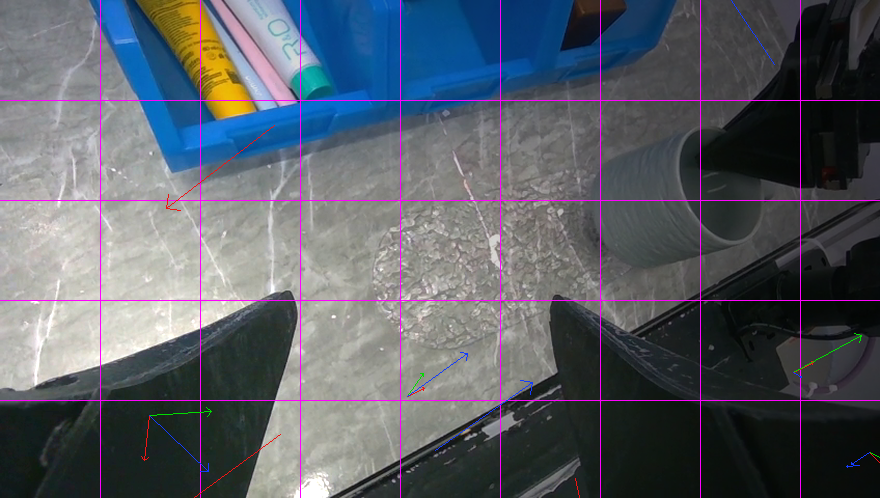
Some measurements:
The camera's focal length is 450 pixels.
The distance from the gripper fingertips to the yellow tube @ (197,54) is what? 281 mm
